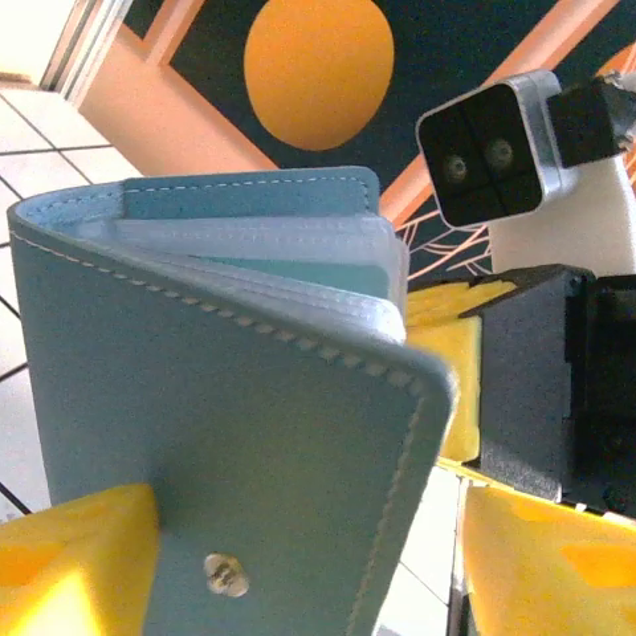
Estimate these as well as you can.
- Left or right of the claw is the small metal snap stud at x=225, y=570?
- left
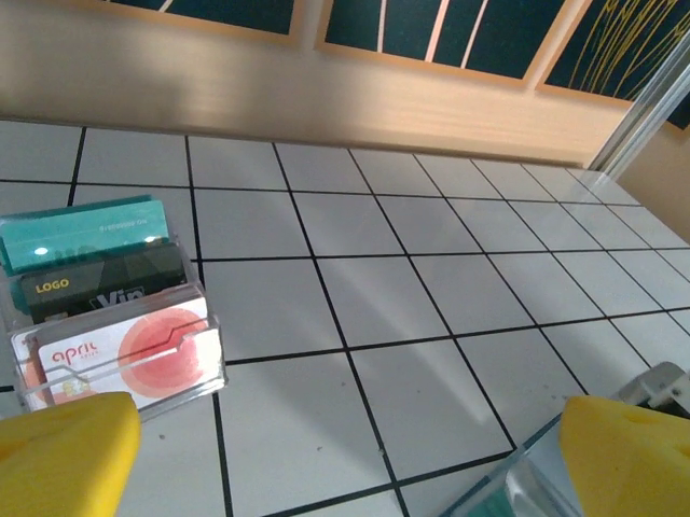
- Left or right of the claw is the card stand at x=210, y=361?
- left
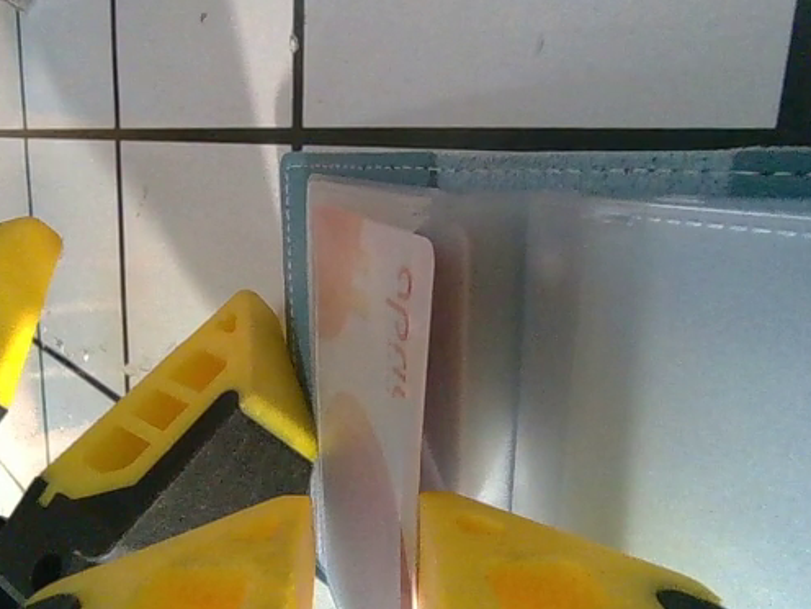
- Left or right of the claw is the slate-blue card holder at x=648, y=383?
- right
